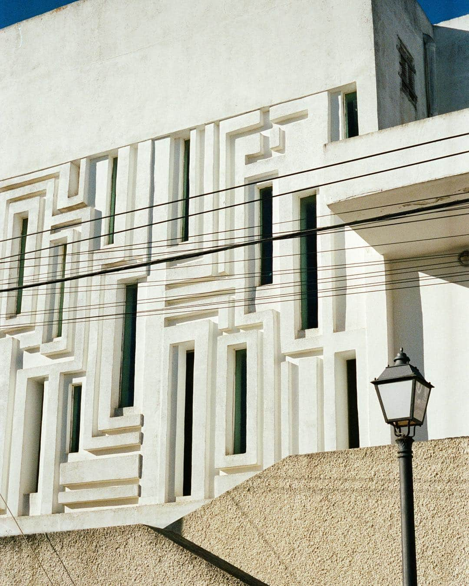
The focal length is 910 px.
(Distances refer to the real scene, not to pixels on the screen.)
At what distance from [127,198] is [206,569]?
7993mm

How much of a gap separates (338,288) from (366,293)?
42 centimetres

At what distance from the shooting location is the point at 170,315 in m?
13.7

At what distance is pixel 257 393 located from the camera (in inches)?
492

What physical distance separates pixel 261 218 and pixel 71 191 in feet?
11.6

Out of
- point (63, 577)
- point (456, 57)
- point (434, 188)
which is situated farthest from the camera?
point (456, 57)

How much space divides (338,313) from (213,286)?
78.5 inches

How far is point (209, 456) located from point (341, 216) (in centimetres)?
384

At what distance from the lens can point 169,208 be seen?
46.3 feet

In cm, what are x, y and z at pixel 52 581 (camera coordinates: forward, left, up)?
(830, 166, -263)

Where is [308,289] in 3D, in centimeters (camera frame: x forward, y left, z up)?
(1285, -104, 5)

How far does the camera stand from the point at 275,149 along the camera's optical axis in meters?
13.5

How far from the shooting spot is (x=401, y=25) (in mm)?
14188

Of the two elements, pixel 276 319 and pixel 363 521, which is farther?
pixel 276 319

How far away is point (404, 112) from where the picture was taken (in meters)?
13.9

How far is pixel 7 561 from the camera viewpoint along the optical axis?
8.59m

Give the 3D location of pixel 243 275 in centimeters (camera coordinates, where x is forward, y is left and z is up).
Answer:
(1318, -13, 25)

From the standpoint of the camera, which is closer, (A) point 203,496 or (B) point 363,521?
(B) point 363,521

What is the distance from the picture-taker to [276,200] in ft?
43.9

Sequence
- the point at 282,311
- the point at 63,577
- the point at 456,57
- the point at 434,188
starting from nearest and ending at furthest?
the point at 63,577 < the point at 434,188 < the point at 282,311 < the point at 456,57

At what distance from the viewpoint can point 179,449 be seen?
508 inches

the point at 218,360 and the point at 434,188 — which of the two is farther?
the point at 218,360

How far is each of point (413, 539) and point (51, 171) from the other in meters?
10.6
